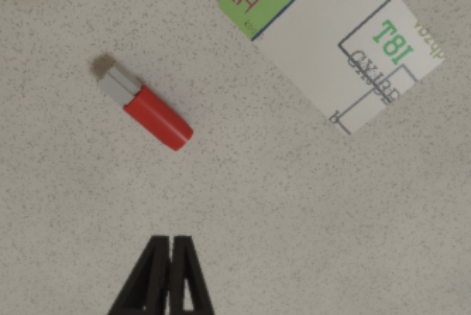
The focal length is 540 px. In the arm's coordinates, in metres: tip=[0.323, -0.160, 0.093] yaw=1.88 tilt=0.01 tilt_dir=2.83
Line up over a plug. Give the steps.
Plug: pixel (145, 106)
Spot straight below the gripper: (190, 72)
Error right in the image ≈ -0.018 m
Error up in the image ≈ -0.011 m
Image right, in the arm's axes = (cos(yaw), sin(yaw)) = (cos(1.88), sin(1.88)) = (-0.304, 0.953)
Image up, in the arm's axes = (-sin(yaw), cos(yaw)) = (-0.953, -0.304)
Move = error right × image right + error up × image up = -0.018 × (-0.304, 0.953) + (-0.011) × (-0.953, -0.304) = (0.016, -0.014) m
Target = tip + move = (0.323, -0.160) + (0.016, -0.014) = (0.339, -0.174) m
Length of the move = √(0.016² + (-0.014)²) = 0.021 m
Lined up before the move (within 0.02 m)? 0.021 ≥ 0.02, so no
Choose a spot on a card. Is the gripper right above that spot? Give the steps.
Card: pixel (332, 27)
Spot straight below the gripper: (190, 72)
Error right in the image ≈ 0.059 m
Error up in the image ≈ 0.021 m
Image right, in the arm's axes = (cos(yaw), sin(yaw)) = (cos(1.88), sin(1.88)) = (-0.304, 0.953)
Image up, in the arm's axes = (-sin(yaw), cos(yaw)) = (-0.953, -0.304)
Move = error right × image right + error up × image up = 0.059 × (-0.304, 0.953) + 0.021 × (-0.953, -0.304) = (-0.038, 0.050) m
Target = tip + move = (0.323, -0.160) + (-0.038, 0.050) = (0.285, -0.110) m
Length of the move = √((-0.038)² + 0.050²) = 0.063 m
Lined up (within 0.02 m)? 0.063 ≥ 0.02, so no
